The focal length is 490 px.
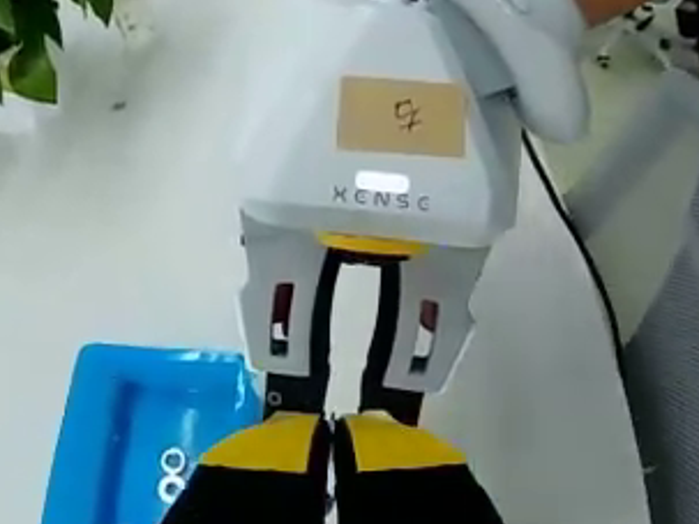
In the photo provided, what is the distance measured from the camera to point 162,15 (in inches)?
27.03

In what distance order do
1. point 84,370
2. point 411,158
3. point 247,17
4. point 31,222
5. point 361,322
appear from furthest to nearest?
point 247,17 > point 31,222 > point 361,322 > point 84,370 > point 411,158

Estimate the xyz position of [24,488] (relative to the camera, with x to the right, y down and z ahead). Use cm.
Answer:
(-23.4, 17.8, 27.4)

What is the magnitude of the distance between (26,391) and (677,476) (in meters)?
0.504

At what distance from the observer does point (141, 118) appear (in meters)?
0.516

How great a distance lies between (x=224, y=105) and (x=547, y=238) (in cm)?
37.3

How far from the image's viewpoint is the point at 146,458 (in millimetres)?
294

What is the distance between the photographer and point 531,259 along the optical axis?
1.244ft

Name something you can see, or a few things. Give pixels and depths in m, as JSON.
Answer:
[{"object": "tan paper sticker", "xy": [404, 116], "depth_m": 0.093}]

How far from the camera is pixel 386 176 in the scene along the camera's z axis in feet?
0.306

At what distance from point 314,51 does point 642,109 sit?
13.28 inches

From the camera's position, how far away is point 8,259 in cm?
39.9

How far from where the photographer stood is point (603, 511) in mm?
260

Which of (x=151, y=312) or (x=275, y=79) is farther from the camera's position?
(x=151, y=312)

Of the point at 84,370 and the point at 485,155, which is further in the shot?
the point at 84,370

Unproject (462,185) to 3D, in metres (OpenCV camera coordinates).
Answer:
(0.022, -0.015, 0.094)

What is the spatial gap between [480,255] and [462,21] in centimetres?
8.2

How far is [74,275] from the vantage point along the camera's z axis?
0.388 m
